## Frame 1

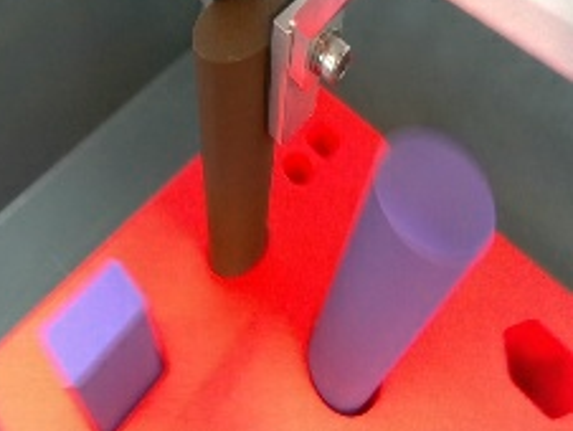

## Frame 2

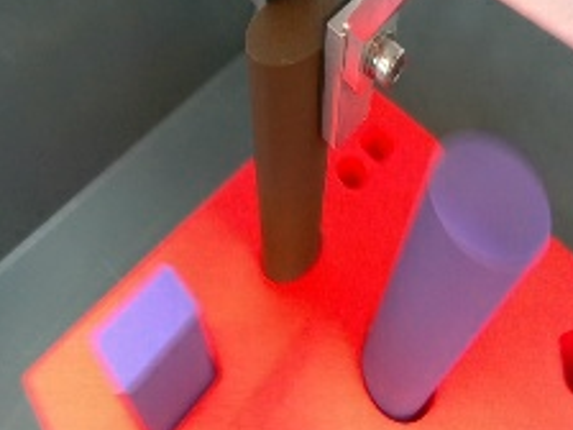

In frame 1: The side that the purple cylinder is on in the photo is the right.
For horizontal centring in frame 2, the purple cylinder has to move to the left.
